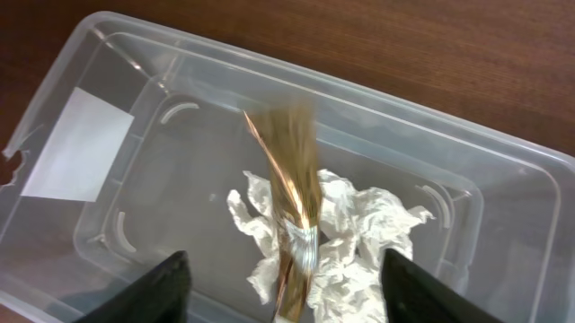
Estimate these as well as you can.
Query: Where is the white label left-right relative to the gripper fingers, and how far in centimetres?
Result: 16 cm to the left
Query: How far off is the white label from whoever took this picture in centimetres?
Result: 22 cm
